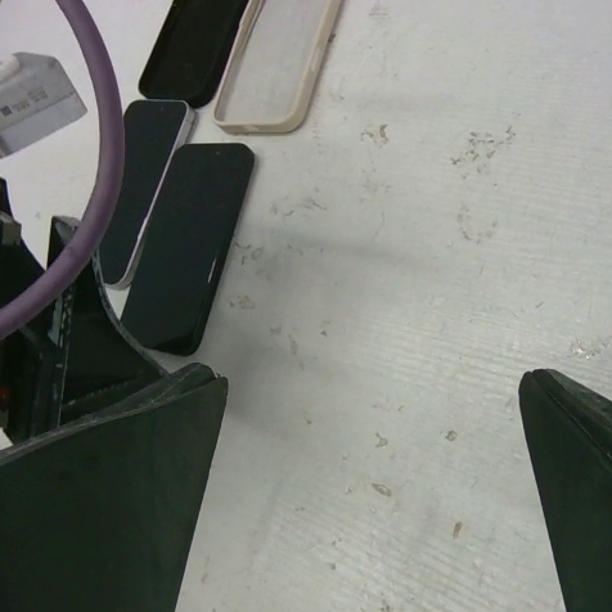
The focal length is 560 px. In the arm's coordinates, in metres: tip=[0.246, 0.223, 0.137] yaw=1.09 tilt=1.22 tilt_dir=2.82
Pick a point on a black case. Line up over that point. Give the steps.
Black case: pixel (203, 46)
Going straight down, the gripper lands at: (487, 425)
Offset right in the picture ≈ -0.201 m
Offset up in the picture ≈ 0.294 m
Picture right, in the arm's axes = (cos(yaw), sin(yaw)) = (cos(1.09), sin(1.09)) = (0.462, 0.887)
Picture up, in the arm's axes = (-sin(yaw), cos(yaw)) = (-0.887, 0.462)
Move = offset right * picture right + offset up * picture up = -0.201 * (0.462, 0.887) + 0.294 * (-0.887, 0.462) = (-0.354, -0.042) m
New position = tip + move = (0.246, 0.223) + (-0.354, -0.042) = (-0.108, 0.181) m
Length of the move = sqrt((-0.354)^2 + (-0.042)^2) = 0.356 m
Lined up before the move (within 0.02 m)? 0.356 >= 0.02, so no
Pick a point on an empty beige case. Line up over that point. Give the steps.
Empty beige case: pixel (284, 58)
Going straight down, the gripper lands at: (487, 425)
Offset right in the picture ≈ -0.130 m
Offset up in the picture ≈ 0.262 m
Picture right, in the arm's axes = (cos(yaw), sin(yaw)) = (cos(1.09), sin(1.09)) = (0.462, 0.887)
Picture up, in the arm's axes = (-sin(yaw), cos(yaw)) = (-0.887, 0.462)
Move = offset right * picture right + offset up * picture up = -0.130 * (0.462, 0.887) + 0.262 * (-0.887, 0.462) = (-0.292, 0.006) m
New position = tip + move = (0.246, 0.223) + (-0.292, 0.006) = (-0.046, 0.229) m
Length of the move = sqrt((-0.292)^2 + 0.006^2) = 0.292 m
Lined up before the move (within 0.02 m)? 0.292 >= 0.02, so no
